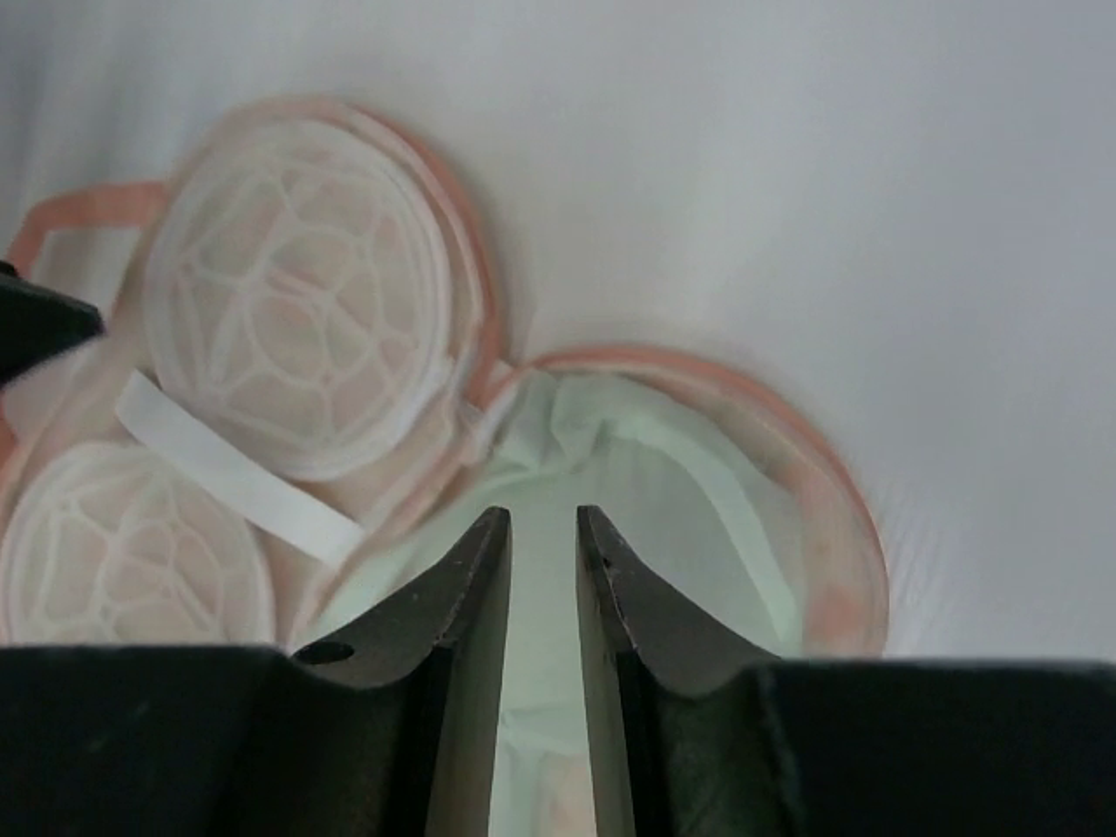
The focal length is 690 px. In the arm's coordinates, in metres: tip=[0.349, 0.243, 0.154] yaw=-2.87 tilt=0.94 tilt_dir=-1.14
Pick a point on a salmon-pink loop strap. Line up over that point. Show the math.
Salmon-pink loop strap: at (110, 204)
Where the gripper would land: (613, 491)
Offset right in the image ≈ -0.251 m
Offset up in the image ≈ 0.136 m
Image right, in the arm's axes = (cos(yaw), sin(yaw)) = (cos(-2.87), sin(-2.87)) = (-0.963, -0.268)
Image up, in the arm's axes = (-sin(yaw), cos(yaw)) = (0.268, -0.963)
Move = offset right * image right + offset up * image up = -0.251 * (-0.963, -0.268) + 0.136 * (0.268, -0.963) = (0.278, -0.064) m
Goal = tip + move = (0.349, 0.243) + (0.278, -0.064) = (0.627, 0.179) m
Distance to move = sqrt(0.278^2 + (-0.064)^2) = 0.285 m
Already lined up (within 0.02 m)? 0.285 >= 0.02, so no
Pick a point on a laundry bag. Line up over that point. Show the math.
Laundry bag: at (300, 408)
Where the gripper would land: (613, 491)
Offset right in the image ≈ -0.138 m
Offset up in the image ≈ 0.033 m
Image right, in the arm's axes = (cos(yaw), sin(yaw)) = (cos(-2.87), sin(-2.87)) = (-0.963, -0.268)
Image up, in the arm's axes = (-sin(yaw), cos(yaw)) = (0.268, -0.963)
Move = offset right * image right + offset up * image up = -0.138 * (-0.963, -0.268) + 0.033 * (0.268, -0.963) = (0.142, 0.005) m
Goal = tip + move = (0.349, 0.243) + (0.142, 0.005) = (0.491, 0.248) m
Distance to move = sqrt(0.142^2 + 0.005^2) = 0.142 m
Already lined up (within 0.02 m)? 0.142 >= 0.02, so no
